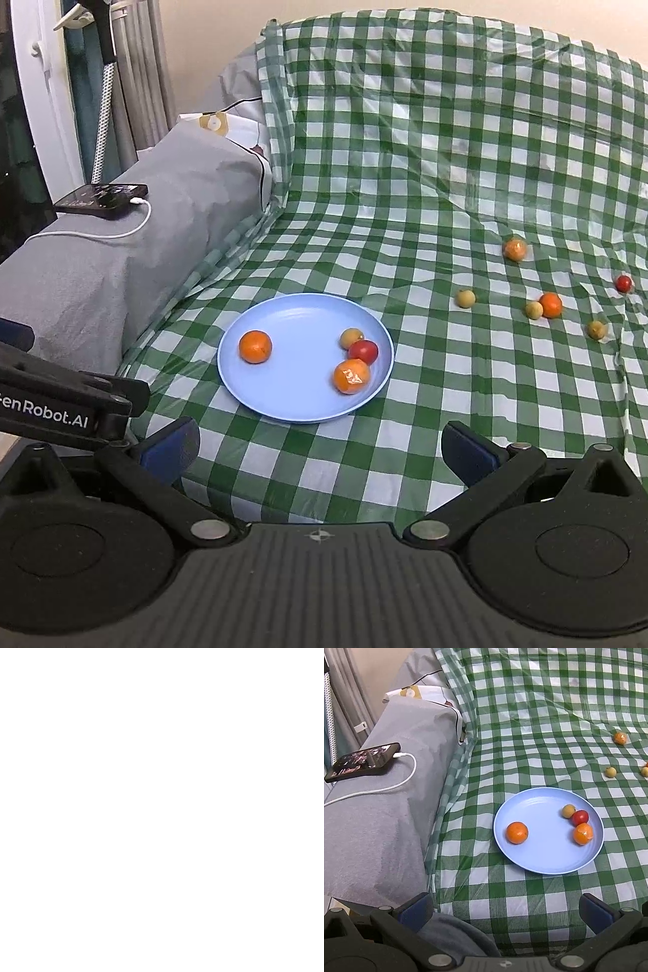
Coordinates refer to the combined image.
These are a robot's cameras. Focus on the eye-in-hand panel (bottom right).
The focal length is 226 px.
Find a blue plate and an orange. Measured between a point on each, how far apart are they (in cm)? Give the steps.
Blue plate: at (537, 864), depth ≈ 37.1 cm
Orange: at (517, 833), depth ≈ 38.0 cm
Difference across the image ≈ 6.2 cm
Depth difference = 38.0 - 37.1 = 0.9 cm
Straight-line distance = sqrt(difference across the image^2 + depth difference^2) = sqrt(6.2^2 + 0.9^2) = 6.3 cm
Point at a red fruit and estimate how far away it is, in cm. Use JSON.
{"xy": [580, 817], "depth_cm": 39.8}
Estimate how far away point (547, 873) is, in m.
0.335
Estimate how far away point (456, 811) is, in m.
0.453
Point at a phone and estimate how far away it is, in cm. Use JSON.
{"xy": [363, 762], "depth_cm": 31.5}
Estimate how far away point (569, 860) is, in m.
0.369
